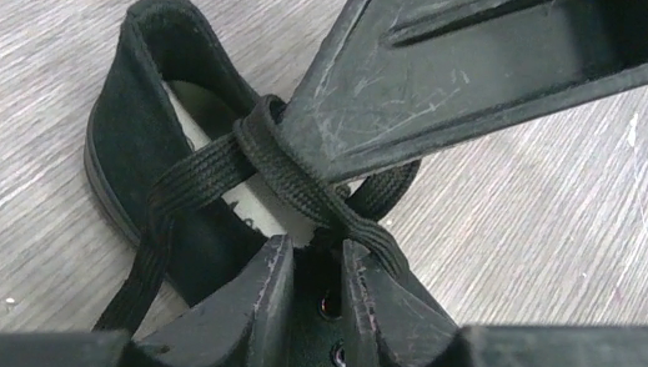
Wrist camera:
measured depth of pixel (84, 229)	7.6 inches.
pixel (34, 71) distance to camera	8.0 inches.
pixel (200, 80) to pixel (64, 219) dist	2.7 inches.
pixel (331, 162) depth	4.4 inches.
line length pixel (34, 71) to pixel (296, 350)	5.7 inches.
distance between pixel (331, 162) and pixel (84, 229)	4.8 inches.
